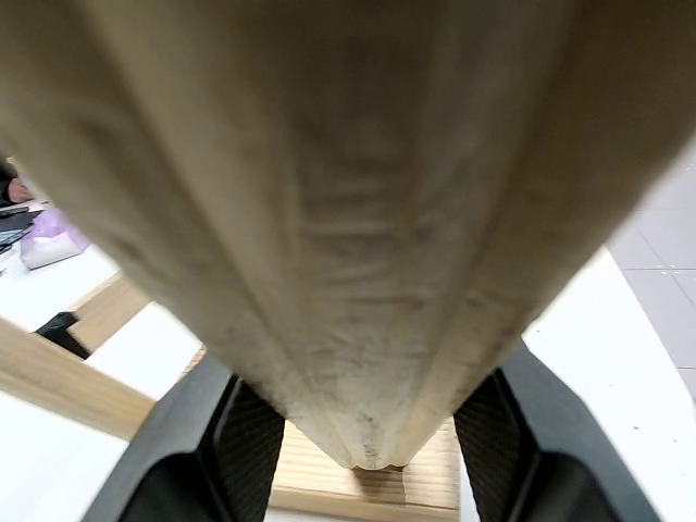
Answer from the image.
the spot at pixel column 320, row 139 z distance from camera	0.029 m
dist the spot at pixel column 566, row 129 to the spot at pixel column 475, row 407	0.058 m
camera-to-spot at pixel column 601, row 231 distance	0.036 m
